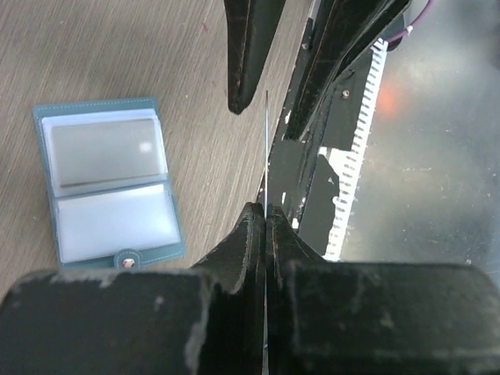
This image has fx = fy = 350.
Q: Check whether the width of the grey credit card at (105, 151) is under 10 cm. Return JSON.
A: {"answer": true}
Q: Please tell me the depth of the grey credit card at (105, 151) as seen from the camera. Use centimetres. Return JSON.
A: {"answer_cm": 30.9}
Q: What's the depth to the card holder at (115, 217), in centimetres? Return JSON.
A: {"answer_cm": 30.0}
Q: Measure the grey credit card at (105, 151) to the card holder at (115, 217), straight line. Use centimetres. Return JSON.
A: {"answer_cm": 6.0}
